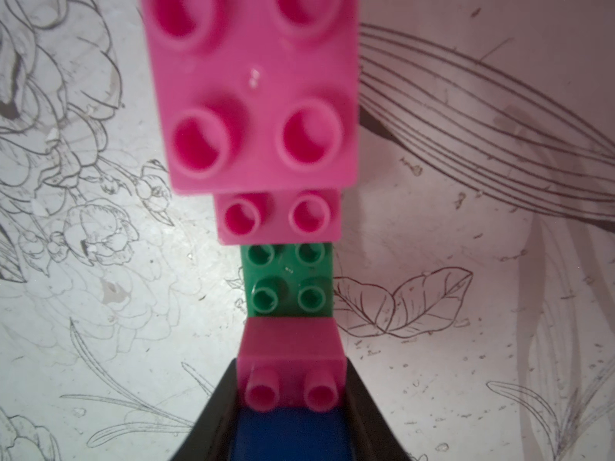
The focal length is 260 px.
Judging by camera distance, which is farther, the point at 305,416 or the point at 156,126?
the point at 156,126

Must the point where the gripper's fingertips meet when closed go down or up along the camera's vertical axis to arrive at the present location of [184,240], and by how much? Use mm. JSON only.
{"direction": "up", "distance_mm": 45}

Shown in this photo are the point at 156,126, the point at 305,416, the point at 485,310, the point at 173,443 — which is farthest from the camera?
the point at 173,443

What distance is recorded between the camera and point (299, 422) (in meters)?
0.071

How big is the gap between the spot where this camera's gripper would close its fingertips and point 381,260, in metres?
0.054

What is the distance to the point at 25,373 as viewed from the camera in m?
0.124

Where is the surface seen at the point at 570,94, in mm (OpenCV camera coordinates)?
(90, -44, 95)

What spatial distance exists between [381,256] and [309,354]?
52mm

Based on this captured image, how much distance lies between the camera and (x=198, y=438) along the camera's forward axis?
62 mm

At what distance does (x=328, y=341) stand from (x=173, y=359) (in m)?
0.089

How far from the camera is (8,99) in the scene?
0.289ft

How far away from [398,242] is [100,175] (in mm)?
122

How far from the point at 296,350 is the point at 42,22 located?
0.436 feet

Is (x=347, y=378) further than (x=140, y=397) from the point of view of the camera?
No

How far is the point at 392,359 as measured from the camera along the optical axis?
0.412 feet

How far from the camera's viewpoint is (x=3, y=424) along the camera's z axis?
0.439ft

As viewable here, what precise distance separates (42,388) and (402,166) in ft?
0.663

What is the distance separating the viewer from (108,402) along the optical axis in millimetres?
131

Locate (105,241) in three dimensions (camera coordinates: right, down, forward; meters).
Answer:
(-0.087, 0.004, 0.105)

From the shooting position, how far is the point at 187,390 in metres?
0.129

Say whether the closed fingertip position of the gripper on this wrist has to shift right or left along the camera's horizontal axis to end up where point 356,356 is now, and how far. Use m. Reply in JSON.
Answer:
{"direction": "right", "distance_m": 0.029}

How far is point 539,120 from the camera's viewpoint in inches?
3.82

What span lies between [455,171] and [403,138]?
2.3 cm

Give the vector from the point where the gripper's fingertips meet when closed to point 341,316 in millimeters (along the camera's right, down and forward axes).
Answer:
(21, -13, 22)

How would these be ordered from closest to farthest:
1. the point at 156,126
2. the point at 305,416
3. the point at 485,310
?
the point at 305,416 < the point at 156,126 < the point at 485,310

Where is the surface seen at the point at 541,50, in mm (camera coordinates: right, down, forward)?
(77, -56, 90)
